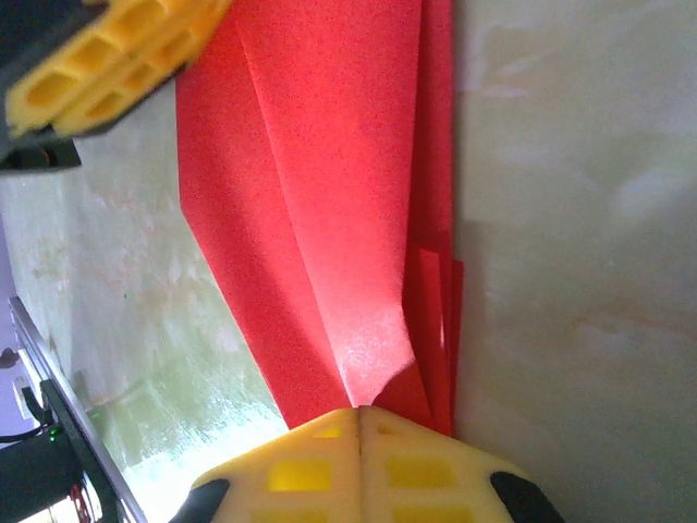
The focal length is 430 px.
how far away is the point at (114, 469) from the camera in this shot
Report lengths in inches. Somewhere near 11.7 in.
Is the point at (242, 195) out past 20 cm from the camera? no
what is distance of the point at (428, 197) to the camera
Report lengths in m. Its depth is about 0.071 m.
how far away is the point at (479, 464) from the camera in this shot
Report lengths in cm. Looks like 6.6 cm.
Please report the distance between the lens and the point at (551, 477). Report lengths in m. The depth is 0.067 m.
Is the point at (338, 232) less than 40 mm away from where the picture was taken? no
